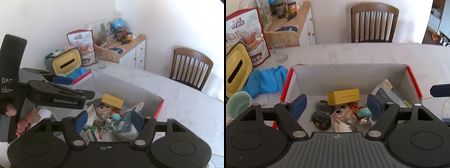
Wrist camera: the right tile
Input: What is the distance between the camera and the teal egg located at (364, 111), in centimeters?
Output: The distance between the lens and the teal egg located at (364, 111) is 26.7 cm.
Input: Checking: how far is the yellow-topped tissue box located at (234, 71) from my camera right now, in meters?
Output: The camera is separated from the yellow-topped tissue box located at (234, 71) by 0.307 m.
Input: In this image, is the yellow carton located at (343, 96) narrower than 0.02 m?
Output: No.
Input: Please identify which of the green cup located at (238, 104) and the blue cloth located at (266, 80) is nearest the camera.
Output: Depth-wise, of the green cup located at (238, 104) and the blue cloth located at (266, 80), the nearer is the green cup.
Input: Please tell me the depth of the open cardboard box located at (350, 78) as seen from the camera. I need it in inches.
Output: In camera coordinates, the open cardboard box located at (350, 78) has a depth of 12.1 in.
